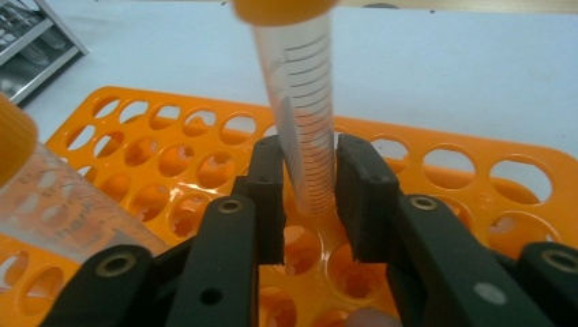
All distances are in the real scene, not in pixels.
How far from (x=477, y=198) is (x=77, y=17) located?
46.0 centimetres

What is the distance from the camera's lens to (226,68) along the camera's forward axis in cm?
24.6

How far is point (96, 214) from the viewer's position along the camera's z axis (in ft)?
0.22

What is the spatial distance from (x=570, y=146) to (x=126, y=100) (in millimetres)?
239

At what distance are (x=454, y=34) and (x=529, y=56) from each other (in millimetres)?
49

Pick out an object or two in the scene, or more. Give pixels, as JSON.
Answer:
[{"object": "orange cap", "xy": [284, 8]}]

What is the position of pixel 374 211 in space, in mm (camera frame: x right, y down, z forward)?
(22, 13, 77)

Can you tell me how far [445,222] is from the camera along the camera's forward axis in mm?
66

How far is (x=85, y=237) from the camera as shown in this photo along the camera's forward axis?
0.06 m

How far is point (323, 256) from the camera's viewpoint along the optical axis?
0.329ft

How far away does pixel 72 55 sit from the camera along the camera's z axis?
0.30 m

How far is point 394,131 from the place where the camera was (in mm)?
121

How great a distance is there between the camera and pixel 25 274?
0.12 m

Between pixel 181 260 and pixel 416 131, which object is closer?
pixel 181 260

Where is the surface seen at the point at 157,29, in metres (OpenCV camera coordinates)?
(-0.137, -0.140, 0.308)

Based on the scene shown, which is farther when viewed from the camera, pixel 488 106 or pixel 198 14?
pixel 198 14

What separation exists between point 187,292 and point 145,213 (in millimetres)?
91

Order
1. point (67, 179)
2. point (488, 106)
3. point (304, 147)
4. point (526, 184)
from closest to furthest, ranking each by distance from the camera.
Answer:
1. point (67, 179)
2. point (304, 147)
3. point (526, 184)
4. point (488, 106)
